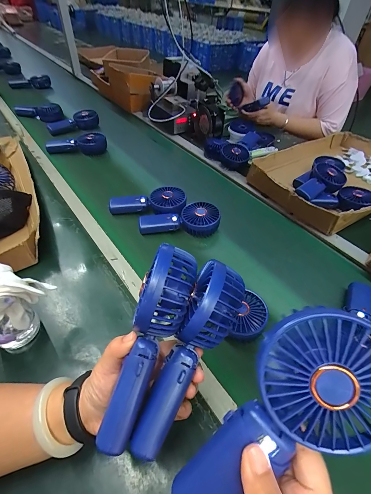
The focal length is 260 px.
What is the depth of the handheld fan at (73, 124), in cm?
94.9
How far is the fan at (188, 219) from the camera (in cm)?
60.8
